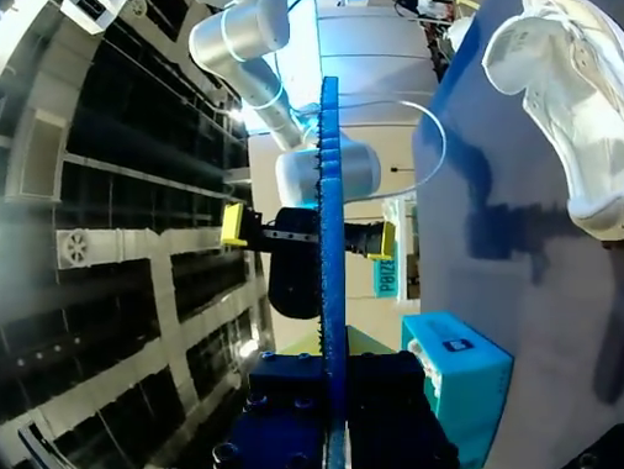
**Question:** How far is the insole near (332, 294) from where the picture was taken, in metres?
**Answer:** 0.08 meters

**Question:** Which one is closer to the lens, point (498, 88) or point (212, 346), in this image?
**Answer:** Point (498, 88)

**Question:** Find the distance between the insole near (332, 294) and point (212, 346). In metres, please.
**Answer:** 6.69 meters

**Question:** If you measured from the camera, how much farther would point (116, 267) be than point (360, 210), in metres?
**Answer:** 1.05 meters

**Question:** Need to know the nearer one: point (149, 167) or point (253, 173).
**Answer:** Point (253, 173)

